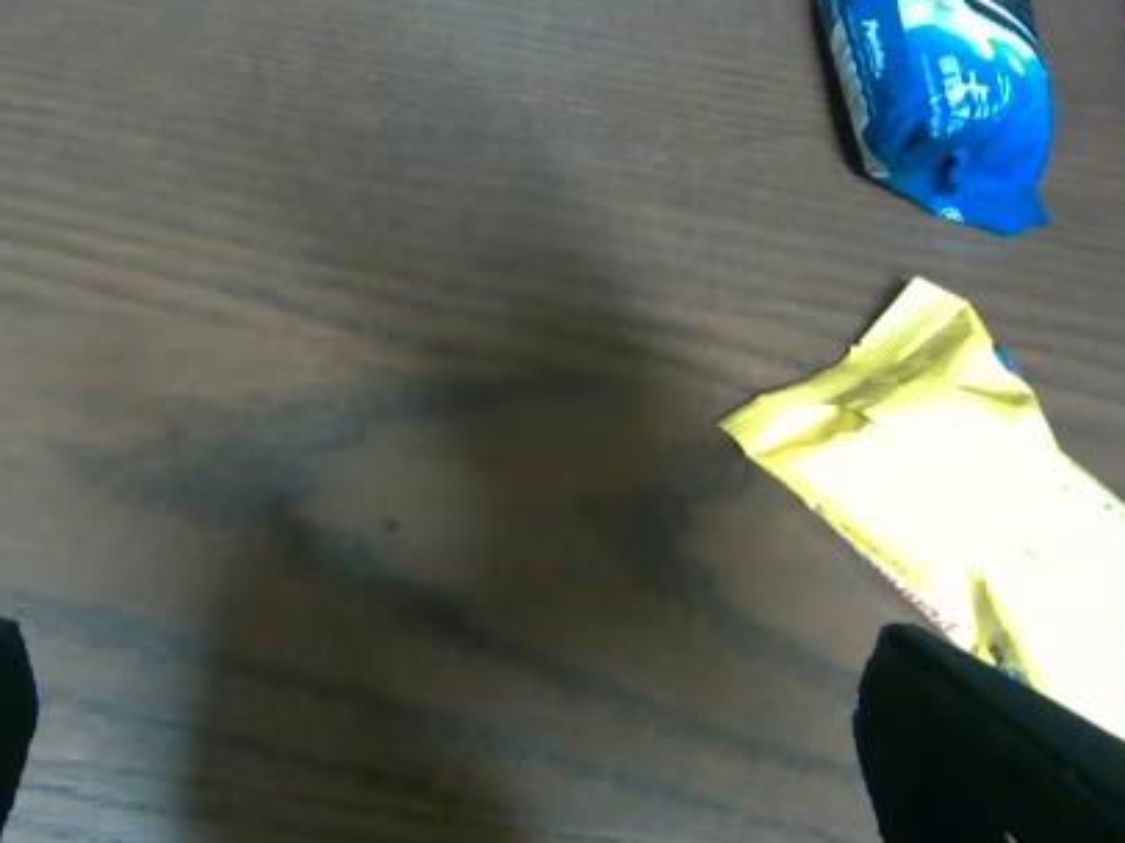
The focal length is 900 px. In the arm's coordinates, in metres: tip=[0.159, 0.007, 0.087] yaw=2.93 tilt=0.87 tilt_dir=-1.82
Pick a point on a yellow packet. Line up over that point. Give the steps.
Yellow packet: pixel (1043, 547)
Spot straight below the gripper: (413, 707)
Gap right in the picture ~ 0.121 m
Gap up in the picture ~ 0.028 m
Picture right, in the arm's axes = (cos(yaw), sin(yaw)) = (cos(2.93), sin(2.93)) = (-0.978, 0.210)
Picture up, in the arm's axes = (-sin(yaw), cos(yaw)) = (-0.210, -0.978)
Move = gap right * picture right + gap up * picture up = 0.121 * (-0.978, 0.210) + 0.028 * (-0.210, -0.978) = (-0.124, -0.002) m
Target = tip + move = (0.159, 0.007) + (-0.124, -0.002) = (0.035, 0.005) m
Length of the move = sqrt((-0.124)**2 + (-0.002)**2) = 0.124 m
Lined up already (within 0.02 m)? 0.124 >= 0.02, so no
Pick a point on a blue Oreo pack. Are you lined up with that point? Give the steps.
Blue Oreo pack: pixel (924, 23)
Spot straight below the gripper: (413, 707)
Gap right in the picture ~ 0.120 m
Gap up in the picture ~ 0.152 m
Picture right, in the arm's axes = (cos(yaw), sin(yaw)) = (cos(2.93), sin(2.93)) = (-0.978, 0.210)
Picture up, in the arm's axes = (-sin(yaw), cos(yaw)) = (-0.210, -0.978)
Move = gap right * picture right + gap up * picture up = 0.120 * (-0.978, 0.210) + 0.152 * (-0.210, -0.978) = (-0.149, -0.123) m
Target = tip + move = (0.159, 0.007) + (-0.149, -0.123) = (0.010, -0.116) m
Length of the move = sqrt((-0.149)**2 + (-0.123)**2) = 0.193 m
Lined up (within 0.02 m)? 0.193 >= 0.02, so no
